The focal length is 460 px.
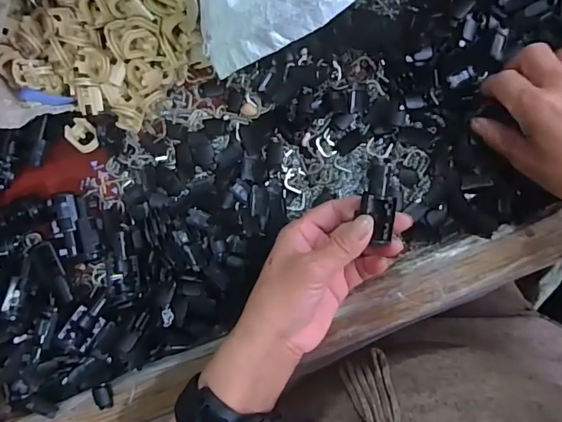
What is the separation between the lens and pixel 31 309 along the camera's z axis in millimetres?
369

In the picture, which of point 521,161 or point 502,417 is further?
point 502,417

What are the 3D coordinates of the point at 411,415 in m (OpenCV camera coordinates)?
(0.103, 0.161, 0.361)

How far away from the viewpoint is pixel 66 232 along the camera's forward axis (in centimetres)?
37.2

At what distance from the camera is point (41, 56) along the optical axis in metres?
0.367

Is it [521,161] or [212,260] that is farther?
[212,260]

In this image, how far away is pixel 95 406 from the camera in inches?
14.88

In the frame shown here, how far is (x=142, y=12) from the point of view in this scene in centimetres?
34.1

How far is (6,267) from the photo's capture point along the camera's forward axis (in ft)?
1.226

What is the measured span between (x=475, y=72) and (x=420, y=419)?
0.273 m

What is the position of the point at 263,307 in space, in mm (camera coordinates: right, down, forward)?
(-11, 61, 286)

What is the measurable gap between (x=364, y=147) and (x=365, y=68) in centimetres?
6.3

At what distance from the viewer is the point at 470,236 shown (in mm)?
363

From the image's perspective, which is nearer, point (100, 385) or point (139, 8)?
point (139, 8)

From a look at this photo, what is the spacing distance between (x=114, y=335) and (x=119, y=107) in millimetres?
182

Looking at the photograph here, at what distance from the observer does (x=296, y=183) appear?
37.4cm

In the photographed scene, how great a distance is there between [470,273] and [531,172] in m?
0.092

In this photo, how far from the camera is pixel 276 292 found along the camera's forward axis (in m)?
0.285

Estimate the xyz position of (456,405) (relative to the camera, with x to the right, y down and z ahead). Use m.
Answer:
(0.138, 0.153, 0.361)

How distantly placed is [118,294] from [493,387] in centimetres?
31.1

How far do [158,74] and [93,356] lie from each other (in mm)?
230
